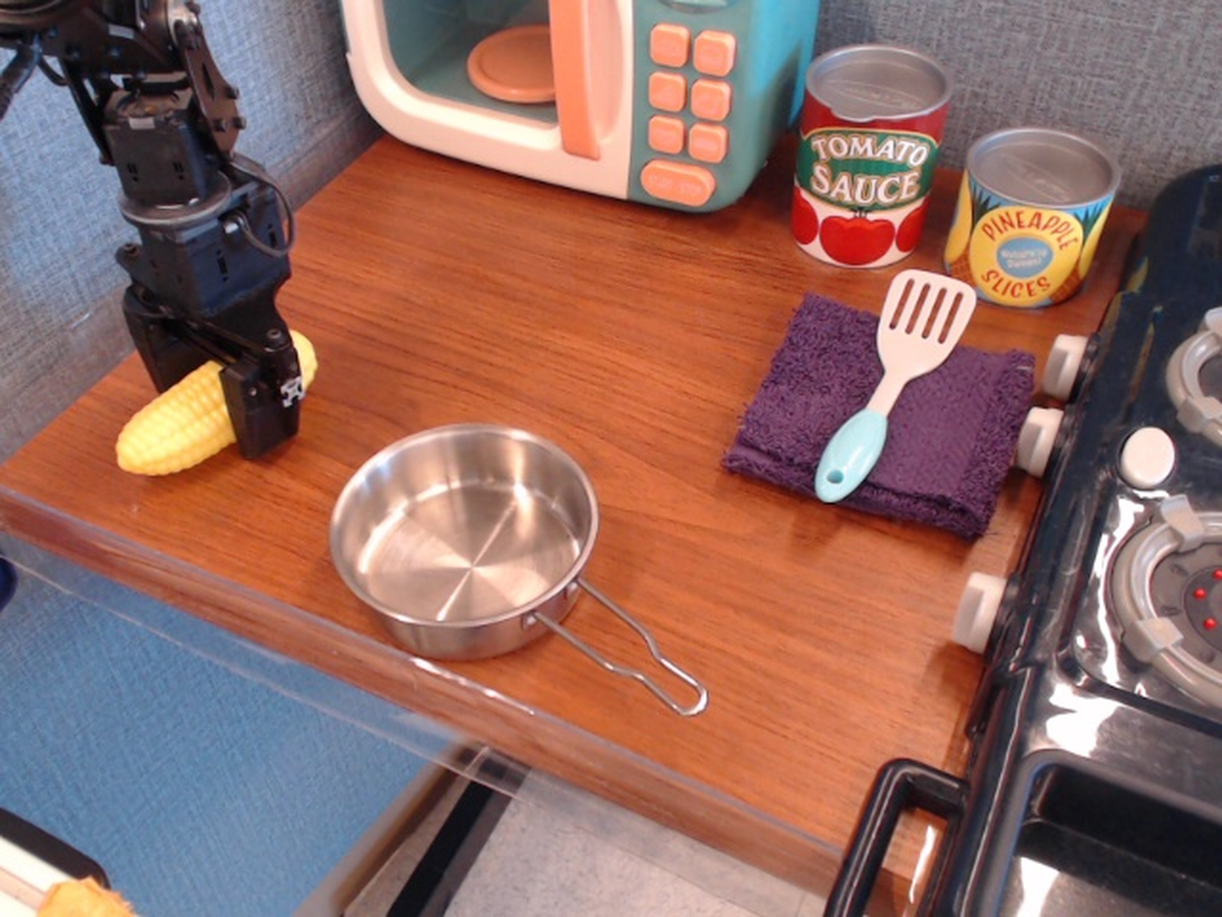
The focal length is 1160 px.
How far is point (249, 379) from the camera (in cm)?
44.5
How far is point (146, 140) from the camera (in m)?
0.40
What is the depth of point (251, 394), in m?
0.45
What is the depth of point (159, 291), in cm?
45.6
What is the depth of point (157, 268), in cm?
44.6
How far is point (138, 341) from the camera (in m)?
0.49
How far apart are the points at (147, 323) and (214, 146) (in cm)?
9.8
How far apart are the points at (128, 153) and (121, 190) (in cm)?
2.6
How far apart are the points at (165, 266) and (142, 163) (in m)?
0.04
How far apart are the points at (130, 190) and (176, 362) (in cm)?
10.1
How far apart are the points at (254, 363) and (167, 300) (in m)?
0.04
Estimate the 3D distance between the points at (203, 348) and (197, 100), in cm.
11.1
